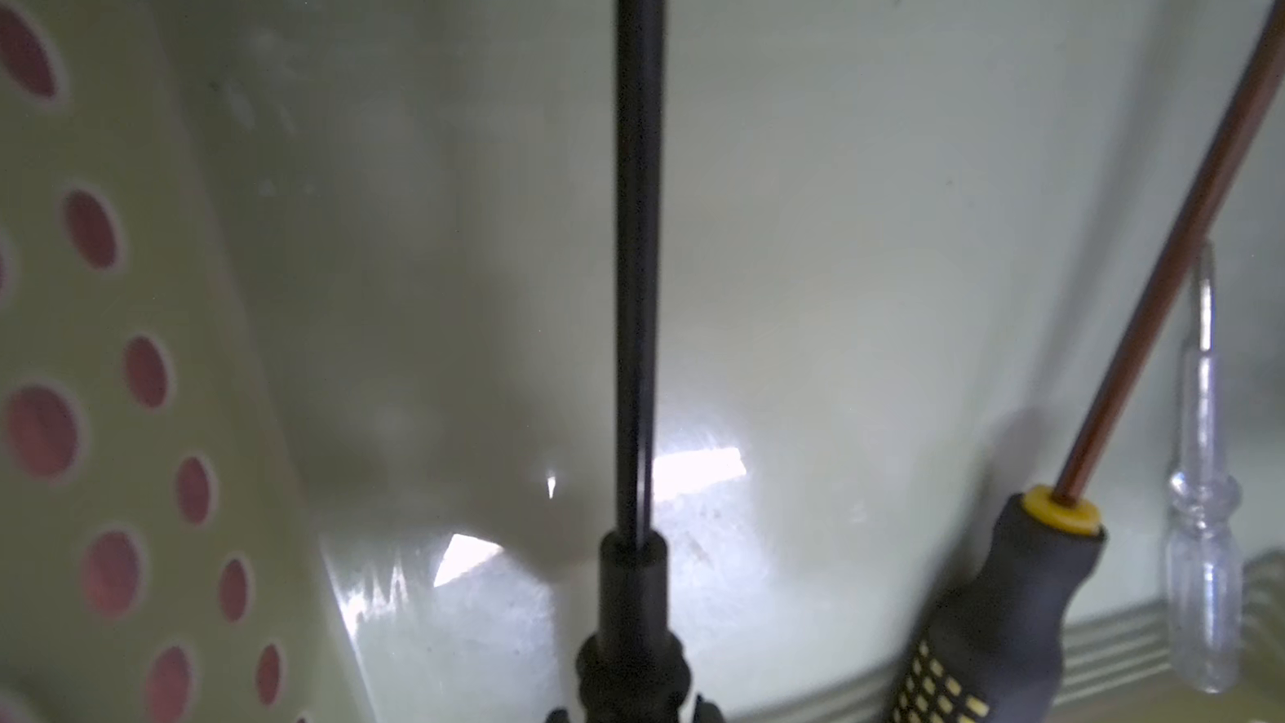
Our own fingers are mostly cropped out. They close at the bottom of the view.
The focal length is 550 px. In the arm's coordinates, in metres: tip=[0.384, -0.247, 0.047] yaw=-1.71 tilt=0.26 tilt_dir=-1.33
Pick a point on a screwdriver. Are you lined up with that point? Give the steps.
Screwdriver: pixel (983, 674)
Spot straight below the gripper: (639, 716)
Error right in the image ≈ 0.082 m
Error up in the image ≈ -0.018 m (as if seen from straight overhead; perspective puts the point's pixel above the landing spot)
Image right, in the arm's axes = (cos(yaw), sin(yaw)) = (cos(-1.71), sin(-1.71)) = (-0.139, -0.990)
Image up, in the arm's axes = (-sin(yaw), cos(yaw)) = (0.990, -0.139)
Move = error right · image right + error up · image up = 0.082 · (-0.139, -0.990) + (-0.018) · (0.990, -0.139) = (-0.029, -0.079) m
Target = tip + move = (0.384, -0.247) + (-0.029, -0.079) = (0.355, -0.326) m
Length of the move = √((-0.029)² + (-0.079)²) = 0.084 m
Lined up (within 0.02 m)? 0.084 ≥ 0.02, so no
